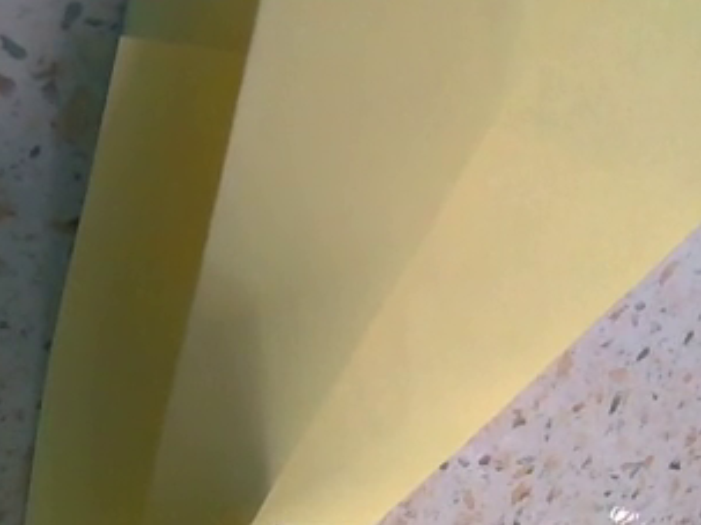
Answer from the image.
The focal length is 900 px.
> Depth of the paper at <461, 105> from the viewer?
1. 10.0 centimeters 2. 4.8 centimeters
1. 10.0 centimeters
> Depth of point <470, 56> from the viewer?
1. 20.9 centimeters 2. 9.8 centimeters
2. 9.8 centimeters
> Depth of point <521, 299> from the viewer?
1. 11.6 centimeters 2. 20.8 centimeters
1. 11.6 centimeters
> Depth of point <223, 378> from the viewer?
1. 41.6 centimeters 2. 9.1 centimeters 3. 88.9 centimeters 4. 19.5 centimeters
2. 9.1 centimeters
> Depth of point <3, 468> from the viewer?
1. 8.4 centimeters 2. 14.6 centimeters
1. 8.4 centimeters
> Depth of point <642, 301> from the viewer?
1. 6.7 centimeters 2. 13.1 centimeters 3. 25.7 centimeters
2. 13.1 centimeters
